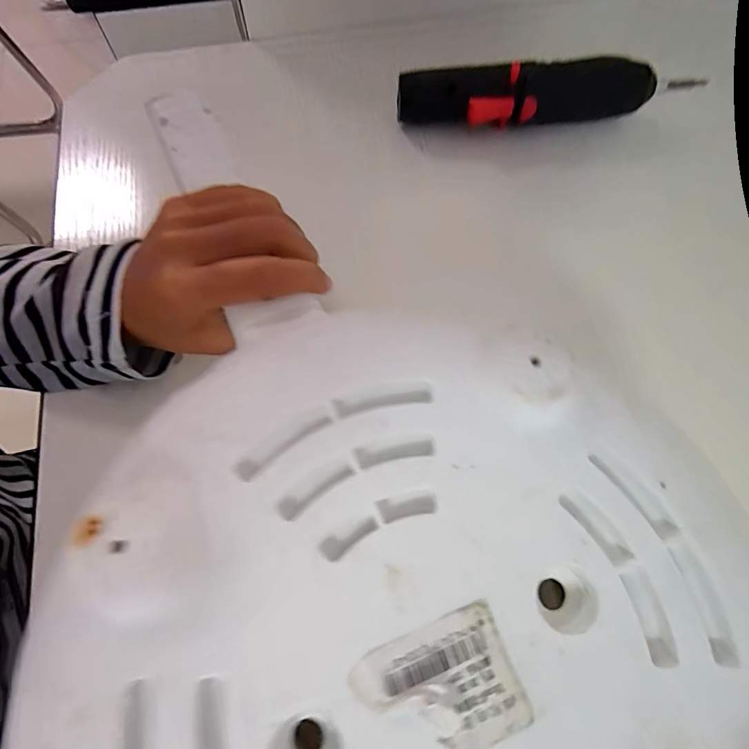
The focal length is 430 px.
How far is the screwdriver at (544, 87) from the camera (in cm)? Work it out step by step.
Edges: (397, 102), (658, 85)
Real span across the view ≈ 20.1 cm
Span in pixels = √((658 - 397)² + (102 - 85)²) = 262 px
Distance = focal length · real span / span in pixels = 430 · 20.1 / 262 = 33.0 cm
